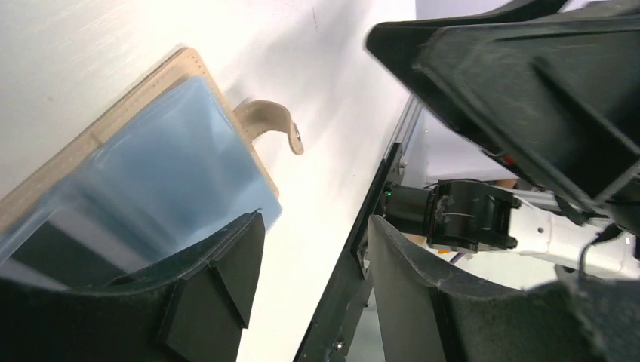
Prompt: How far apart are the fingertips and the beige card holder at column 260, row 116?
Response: 7.2 centimeters

